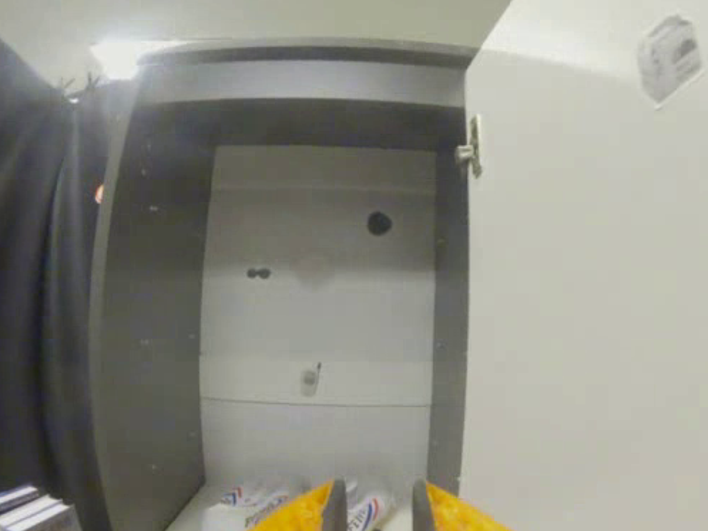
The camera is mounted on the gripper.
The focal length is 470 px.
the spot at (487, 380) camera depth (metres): 0.358
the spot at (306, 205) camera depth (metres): 0.705
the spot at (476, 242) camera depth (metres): 0.400
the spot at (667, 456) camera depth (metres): 0.143
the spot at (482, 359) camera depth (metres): 0.373
